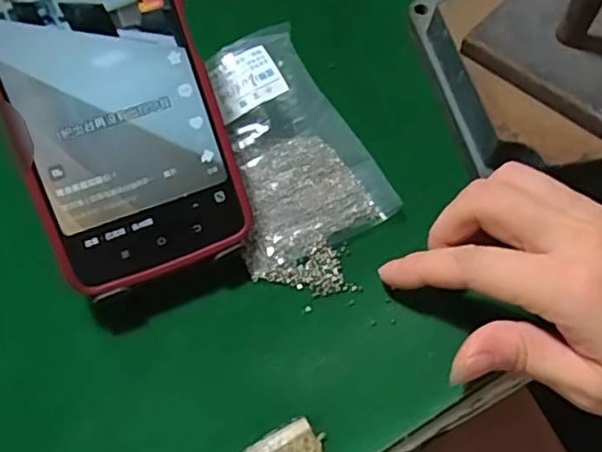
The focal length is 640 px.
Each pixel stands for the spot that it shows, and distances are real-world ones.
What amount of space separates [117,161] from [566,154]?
199 mm

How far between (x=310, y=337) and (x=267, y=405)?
35 mm

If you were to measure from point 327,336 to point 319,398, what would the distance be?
0.028m

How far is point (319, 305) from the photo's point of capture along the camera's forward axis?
0.284 m

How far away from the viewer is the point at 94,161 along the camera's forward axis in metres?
0.255

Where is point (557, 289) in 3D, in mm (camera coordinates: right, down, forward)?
(92, 23, 229)

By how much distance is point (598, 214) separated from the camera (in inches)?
9.95

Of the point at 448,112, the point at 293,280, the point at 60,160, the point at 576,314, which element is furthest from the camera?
the point at 448,112

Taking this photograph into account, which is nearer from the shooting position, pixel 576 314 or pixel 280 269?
pixel 576 314

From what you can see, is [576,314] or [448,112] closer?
[576,314]

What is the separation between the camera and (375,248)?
0.982 feet

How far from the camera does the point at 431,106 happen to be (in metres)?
0.340

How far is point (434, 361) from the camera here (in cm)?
27.0

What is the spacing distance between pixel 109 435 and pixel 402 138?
7.87 inches

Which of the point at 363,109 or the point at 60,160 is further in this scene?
the point at 363,109

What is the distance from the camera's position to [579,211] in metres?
0.252

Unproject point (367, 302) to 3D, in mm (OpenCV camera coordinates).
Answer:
(30, 34, 285)

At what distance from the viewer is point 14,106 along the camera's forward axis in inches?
9.59

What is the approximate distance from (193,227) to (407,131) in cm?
13.1

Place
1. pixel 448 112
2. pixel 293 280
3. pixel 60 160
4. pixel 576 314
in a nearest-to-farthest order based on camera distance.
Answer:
pixel 576 314 → pixel 60 160 → pixel 293 280 → pixel 448 112

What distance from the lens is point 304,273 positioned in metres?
0.290

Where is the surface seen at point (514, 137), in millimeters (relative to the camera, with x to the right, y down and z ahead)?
(99, -41, 296)
